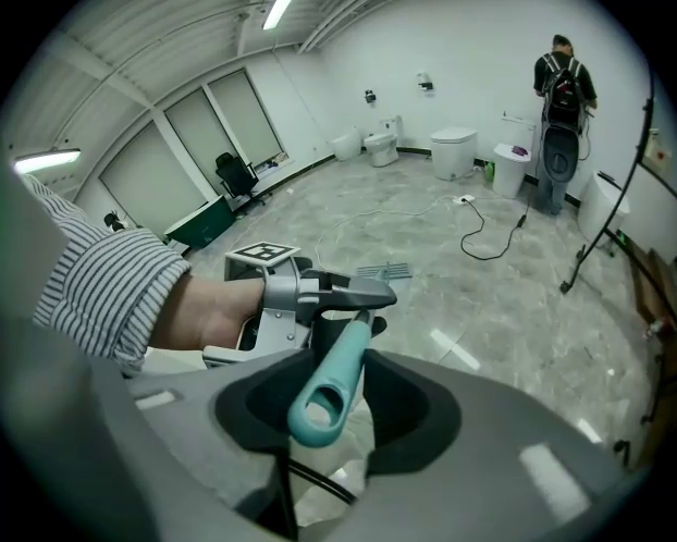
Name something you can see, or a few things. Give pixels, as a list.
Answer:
- person (561, 89)

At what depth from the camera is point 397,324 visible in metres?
0.80

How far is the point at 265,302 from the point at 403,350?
2.545 feet

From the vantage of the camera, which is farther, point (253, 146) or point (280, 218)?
point (253, 146)

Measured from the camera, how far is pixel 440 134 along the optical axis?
127.2cm

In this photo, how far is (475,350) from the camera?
0.59 meters

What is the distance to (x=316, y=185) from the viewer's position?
8.072ft

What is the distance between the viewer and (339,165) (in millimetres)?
2837

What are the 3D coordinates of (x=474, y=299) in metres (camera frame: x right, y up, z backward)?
(0.729, -0.157, -0.732)

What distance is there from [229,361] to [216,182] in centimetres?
392.3

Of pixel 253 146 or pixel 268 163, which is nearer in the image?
pixel 253 146

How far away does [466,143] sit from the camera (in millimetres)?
1185

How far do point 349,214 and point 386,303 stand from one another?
1533 millimetres

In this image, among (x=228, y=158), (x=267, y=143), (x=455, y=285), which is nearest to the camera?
(x=455, y=285)

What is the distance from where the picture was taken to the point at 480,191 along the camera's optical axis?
1250 mm

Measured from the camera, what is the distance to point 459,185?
1395 millimetres

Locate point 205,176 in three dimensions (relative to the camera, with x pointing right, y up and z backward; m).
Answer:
(-2.624, 1.847, -2.434)

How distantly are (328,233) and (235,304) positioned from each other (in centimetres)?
142.6
